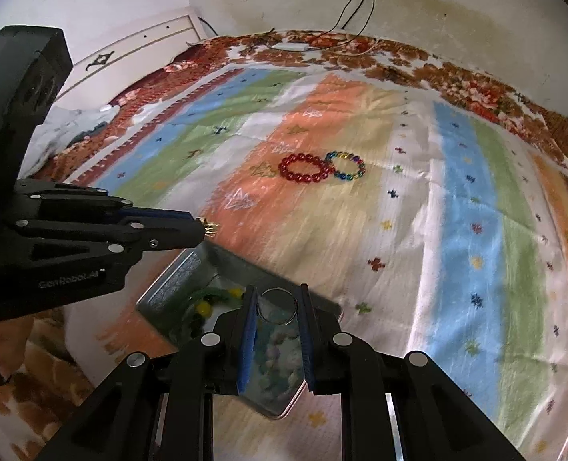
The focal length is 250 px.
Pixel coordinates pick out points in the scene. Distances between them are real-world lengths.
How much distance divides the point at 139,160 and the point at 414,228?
0.495m

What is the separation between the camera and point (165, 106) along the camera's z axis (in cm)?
57.7

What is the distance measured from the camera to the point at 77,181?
390 millimetres

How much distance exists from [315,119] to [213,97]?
0.309 metres

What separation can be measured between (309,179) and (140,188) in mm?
279

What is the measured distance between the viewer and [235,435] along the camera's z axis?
0.155m

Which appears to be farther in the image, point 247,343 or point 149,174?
point 149,174

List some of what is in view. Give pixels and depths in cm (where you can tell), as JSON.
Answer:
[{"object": "larger-bead bracelet", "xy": [306, 168]}, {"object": "bedspread", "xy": [462, 254], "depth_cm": 25.8}, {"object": "thin silver hoop", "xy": [278, 306]}, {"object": "smaller-bead bracelet", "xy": [348, 166]}, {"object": "rectangular metal tin", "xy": [186, 274], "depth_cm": 21.1}]

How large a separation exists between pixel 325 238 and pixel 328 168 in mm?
128

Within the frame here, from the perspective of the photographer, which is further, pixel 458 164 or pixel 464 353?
pixel 458 164

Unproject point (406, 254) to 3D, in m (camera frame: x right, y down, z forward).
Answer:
(0.143, 0.028, 0.263)

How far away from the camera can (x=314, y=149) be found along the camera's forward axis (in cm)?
39.4

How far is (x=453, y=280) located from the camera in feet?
0.781

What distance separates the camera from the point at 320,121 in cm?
45.1

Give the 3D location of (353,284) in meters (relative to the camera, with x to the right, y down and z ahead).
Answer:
(0.073, 0.056, 0.248)

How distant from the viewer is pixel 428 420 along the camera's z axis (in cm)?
4.0

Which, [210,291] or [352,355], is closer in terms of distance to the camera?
[352,355]

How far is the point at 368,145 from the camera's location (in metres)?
0.393
